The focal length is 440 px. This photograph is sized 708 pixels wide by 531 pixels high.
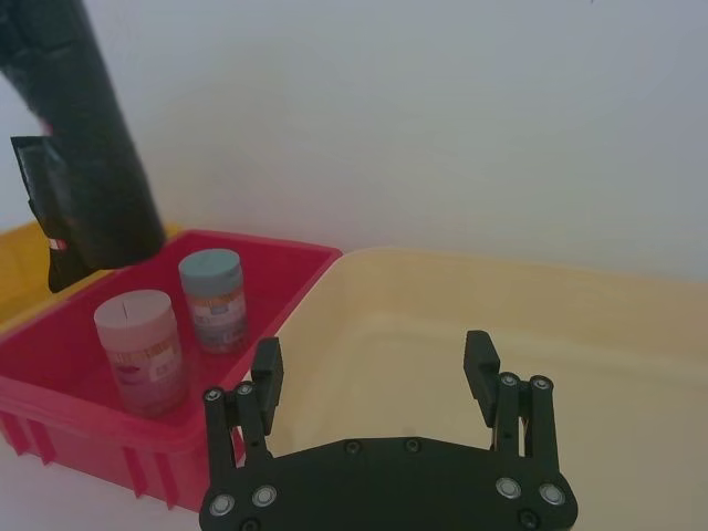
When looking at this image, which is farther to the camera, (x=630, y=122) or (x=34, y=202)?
(x=34, y=202)

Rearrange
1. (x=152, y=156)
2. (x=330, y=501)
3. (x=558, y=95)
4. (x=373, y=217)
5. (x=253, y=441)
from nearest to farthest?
(x=330, y=501)
(x=253, y=441)
(x=558, y=95)
(x=373, y=217)
(x=152, y=156)

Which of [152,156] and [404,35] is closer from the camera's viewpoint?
[404,35]

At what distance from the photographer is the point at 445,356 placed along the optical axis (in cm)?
37.5

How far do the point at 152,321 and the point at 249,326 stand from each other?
4.90 inches

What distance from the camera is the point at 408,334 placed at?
1.326ft

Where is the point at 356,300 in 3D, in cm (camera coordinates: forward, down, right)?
(40.5, 3.3, 0.1)

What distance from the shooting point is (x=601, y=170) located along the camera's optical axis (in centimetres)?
33.8

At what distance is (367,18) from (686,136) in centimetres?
25.3

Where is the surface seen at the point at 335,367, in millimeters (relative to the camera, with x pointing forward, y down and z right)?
(362, 85, -17)

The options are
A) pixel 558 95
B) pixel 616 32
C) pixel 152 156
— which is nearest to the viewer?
pixel 616 32

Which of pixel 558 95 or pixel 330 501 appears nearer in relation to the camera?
pixel 330 501

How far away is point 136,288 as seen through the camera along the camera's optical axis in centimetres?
38.5

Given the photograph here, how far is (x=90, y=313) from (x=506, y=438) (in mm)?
332

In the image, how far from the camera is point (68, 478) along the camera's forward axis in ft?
0.88

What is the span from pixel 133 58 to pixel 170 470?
0.40m

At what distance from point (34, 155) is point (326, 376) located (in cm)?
30.5

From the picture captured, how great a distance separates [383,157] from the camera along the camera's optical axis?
0.40 meters

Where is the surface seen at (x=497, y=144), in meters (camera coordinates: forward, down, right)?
(0.359, -0.100, 0.117)

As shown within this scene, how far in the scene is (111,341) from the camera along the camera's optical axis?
281 mm

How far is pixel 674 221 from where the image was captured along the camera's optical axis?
336mm

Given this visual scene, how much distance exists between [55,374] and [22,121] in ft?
1.20

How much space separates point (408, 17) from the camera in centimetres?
33.6
